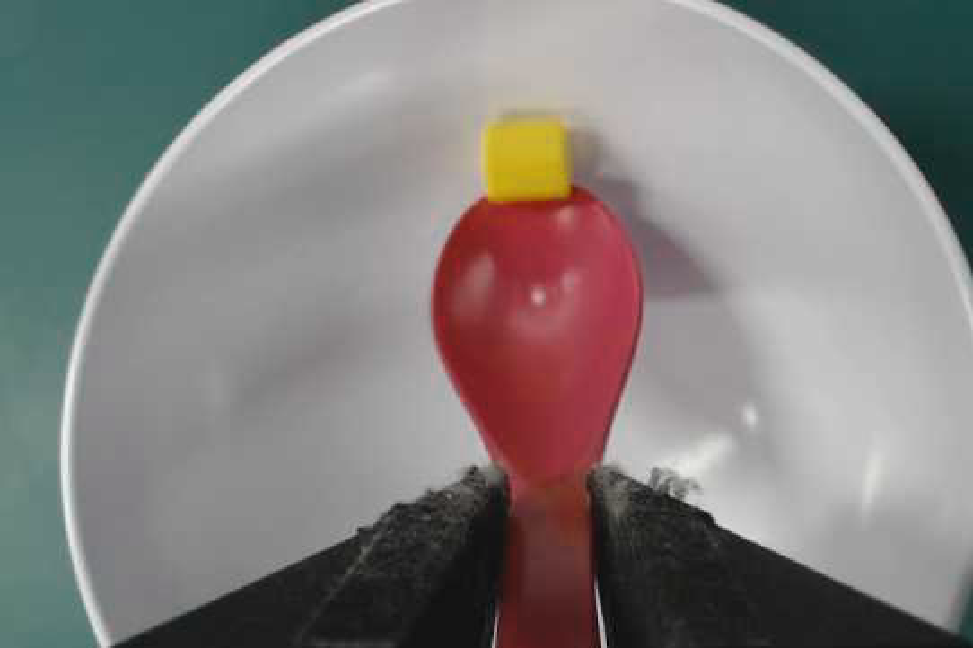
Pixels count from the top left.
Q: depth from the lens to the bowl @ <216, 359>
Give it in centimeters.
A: 22 cm.
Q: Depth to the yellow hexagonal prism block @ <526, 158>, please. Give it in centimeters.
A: 20 cm.
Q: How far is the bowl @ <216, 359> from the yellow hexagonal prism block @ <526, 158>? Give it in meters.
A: 0.07 m.
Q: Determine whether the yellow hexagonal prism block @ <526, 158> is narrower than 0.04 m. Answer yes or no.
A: Yes.
